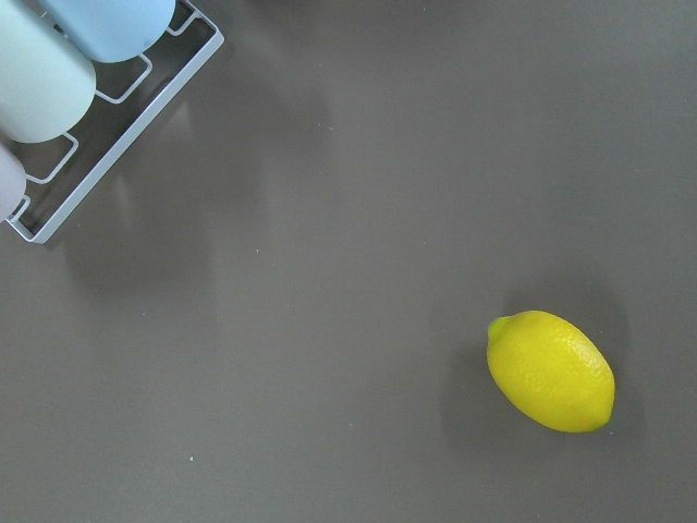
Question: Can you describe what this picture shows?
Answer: A plain grey surface is seen from above, with a single lemon towards the lower right. In the top left corner, part of a pale rack holds a few smooth, rounded pastel items that look like cups. The rest of the surface is mostly empty apart from soft shadows and a few tiny white specks.

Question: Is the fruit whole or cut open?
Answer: Whole and uncut

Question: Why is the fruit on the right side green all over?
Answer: The fruit isn't green all over; it is bright yellow with just a hint of green at one tip.

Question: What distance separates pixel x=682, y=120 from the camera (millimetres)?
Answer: The camera is 368 mm from pixel x=682, y=120.

